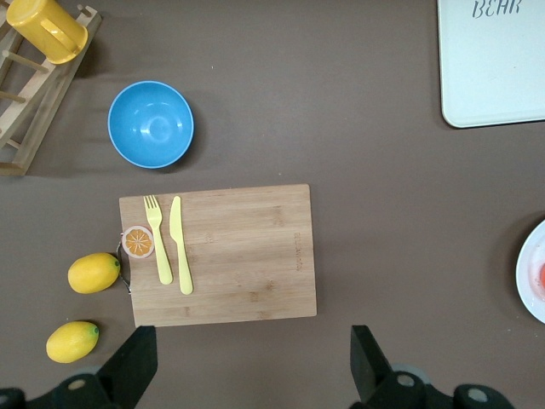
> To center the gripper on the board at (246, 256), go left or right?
left
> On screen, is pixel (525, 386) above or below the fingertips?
below
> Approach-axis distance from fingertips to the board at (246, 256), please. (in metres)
0.410
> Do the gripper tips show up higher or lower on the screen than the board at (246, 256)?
lower
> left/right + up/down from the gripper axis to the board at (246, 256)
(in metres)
left 0.041 and down 0.058
